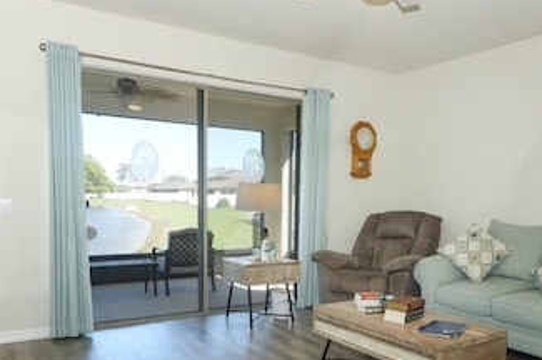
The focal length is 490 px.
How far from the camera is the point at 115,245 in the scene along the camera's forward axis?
503cm

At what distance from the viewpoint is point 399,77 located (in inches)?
230

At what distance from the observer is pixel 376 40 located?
4654 mm

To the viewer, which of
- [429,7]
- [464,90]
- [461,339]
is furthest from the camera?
[464,90]

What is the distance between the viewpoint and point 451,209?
505 centimetres

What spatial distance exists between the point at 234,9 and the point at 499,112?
2.61m

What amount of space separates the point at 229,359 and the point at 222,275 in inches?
50.2

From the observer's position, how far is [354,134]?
5.46 meters

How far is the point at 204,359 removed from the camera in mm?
3408

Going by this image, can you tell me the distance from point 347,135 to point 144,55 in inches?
89.6

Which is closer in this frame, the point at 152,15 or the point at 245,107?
the point at 152,15

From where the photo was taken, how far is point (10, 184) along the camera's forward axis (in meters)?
3.96

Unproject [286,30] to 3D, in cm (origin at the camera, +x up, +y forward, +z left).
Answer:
(128, 450, -16)

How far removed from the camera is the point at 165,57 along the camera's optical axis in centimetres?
453

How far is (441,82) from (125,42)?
3159mm

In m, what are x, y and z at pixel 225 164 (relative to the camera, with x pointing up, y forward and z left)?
(0.13, 5.08, 0.43)

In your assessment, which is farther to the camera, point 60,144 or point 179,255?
point 179,255

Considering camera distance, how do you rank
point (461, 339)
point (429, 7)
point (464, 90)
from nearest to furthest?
point (461, 339) < point (429, 7) < point (464, 90)

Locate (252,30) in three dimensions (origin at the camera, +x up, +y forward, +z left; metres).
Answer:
(1.28, 4.54, 0.13)

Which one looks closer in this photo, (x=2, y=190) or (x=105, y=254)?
(x=2, y=190)

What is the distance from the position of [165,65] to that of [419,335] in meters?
3.18

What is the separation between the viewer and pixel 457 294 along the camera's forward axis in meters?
3.62

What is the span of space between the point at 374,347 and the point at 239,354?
1.16 m
